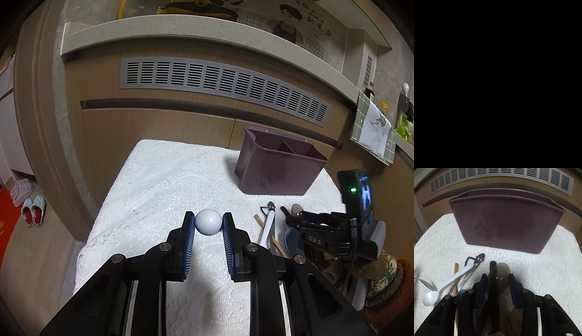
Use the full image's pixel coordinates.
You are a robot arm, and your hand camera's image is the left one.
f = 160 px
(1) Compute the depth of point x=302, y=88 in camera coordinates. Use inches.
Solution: Roughly 12.6 in.
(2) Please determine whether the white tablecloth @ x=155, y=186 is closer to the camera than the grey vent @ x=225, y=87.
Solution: Yep.
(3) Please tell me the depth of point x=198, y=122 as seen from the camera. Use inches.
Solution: Roughly 15.1 in.
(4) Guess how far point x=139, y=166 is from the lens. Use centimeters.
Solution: Roughly 30.8 cm.
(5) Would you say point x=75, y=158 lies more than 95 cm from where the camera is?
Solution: Nope.
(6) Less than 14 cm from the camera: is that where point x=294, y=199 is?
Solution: Nope.
